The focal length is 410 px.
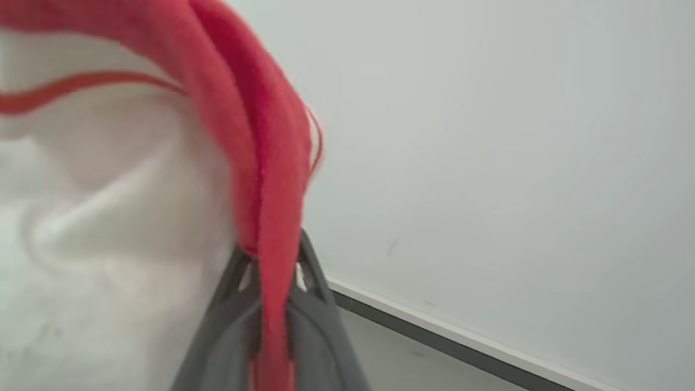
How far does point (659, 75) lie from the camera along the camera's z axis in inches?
20.35

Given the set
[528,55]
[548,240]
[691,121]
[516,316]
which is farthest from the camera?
[516,316]

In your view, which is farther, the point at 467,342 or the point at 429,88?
the point at 467,342

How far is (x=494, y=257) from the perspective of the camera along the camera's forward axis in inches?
28.53

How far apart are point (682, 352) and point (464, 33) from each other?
1.751 ft

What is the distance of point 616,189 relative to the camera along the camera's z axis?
0.584m

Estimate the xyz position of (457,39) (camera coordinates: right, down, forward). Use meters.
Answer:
(0.156, -0.228, 0.635)

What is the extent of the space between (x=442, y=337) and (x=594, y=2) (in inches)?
24.70

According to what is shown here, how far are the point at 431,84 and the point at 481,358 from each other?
1.691ft

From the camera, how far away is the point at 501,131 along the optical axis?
0.645 metres

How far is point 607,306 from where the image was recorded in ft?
2.107

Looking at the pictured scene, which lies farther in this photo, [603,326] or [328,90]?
[328,90]

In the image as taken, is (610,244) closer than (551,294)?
Yes

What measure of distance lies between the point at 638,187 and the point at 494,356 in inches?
15.02

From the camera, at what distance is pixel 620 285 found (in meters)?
0.621

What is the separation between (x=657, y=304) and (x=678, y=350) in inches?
2.85

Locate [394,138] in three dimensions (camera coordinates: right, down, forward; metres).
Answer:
(0.079, -0.103, 0.759)

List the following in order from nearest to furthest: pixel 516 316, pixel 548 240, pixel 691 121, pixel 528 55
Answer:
pixel 691 121 → pixel 528 55 → pixel 548 240 → pixel 516 316

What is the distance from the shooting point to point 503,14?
1.931 ft

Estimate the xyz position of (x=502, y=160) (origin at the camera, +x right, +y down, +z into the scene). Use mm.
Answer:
(228, -53, 659)

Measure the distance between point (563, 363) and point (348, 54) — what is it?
2.099 feet

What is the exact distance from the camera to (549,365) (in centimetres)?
72.3

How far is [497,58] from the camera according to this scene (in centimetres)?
61.2
